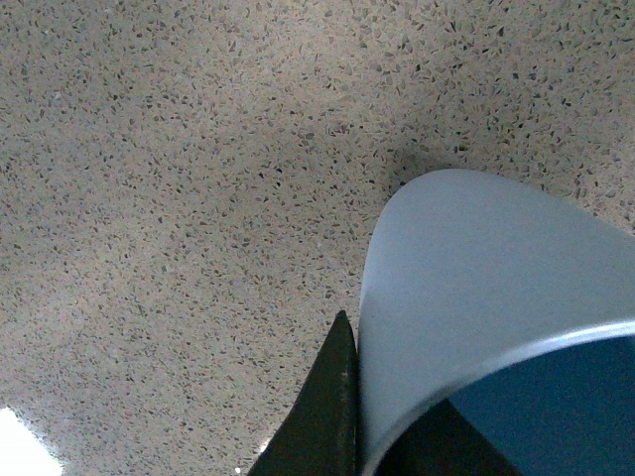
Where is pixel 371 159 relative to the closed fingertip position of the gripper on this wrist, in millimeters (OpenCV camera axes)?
(14, -56, 62)

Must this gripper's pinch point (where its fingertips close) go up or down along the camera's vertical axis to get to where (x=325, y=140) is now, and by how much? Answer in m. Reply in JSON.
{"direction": "up", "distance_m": 0.065}

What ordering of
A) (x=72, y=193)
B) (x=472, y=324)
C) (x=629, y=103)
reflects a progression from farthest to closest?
(x=72, y=193), (x=629, y=103), (x=472, y=324)

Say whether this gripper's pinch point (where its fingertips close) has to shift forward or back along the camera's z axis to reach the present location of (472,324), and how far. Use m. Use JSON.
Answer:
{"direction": "back", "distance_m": 0.039}

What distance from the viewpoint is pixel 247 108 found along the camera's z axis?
16.7 cm

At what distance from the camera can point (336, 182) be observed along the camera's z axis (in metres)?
0.168

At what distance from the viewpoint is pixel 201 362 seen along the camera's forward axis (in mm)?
203

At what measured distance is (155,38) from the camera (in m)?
0.168

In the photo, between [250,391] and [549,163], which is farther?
[250,391]

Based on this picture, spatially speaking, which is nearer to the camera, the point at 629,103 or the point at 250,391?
the point at 629,103

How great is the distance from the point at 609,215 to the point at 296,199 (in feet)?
0.422

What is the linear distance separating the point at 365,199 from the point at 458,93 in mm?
55

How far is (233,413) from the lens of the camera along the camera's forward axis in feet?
0.689

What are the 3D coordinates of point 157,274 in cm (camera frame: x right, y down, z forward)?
(-7.9, 1.5, 19.6)

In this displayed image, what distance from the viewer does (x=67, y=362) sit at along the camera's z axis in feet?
0.729

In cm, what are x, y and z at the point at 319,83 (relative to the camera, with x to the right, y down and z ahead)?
(0.1, -6.5, 16.0)

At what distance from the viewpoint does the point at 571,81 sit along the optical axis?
0.149 meters

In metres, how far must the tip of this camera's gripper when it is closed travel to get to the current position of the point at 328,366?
0.026

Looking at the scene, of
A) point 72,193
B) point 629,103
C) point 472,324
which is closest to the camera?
point 472,324

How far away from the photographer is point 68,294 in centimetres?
21.1

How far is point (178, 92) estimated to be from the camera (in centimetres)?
17.2

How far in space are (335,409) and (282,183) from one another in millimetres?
120

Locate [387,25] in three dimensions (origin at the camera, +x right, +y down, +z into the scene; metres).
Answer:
(0.027, -0.084, 0.152)

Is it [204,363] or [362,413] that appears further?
[204,363]

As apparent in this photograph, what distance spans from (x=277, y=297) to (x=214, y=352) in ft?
0.153

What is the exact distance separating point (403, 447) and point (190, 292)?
15.2 centimetres

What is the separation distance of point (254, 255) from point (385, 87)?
0.300 feet
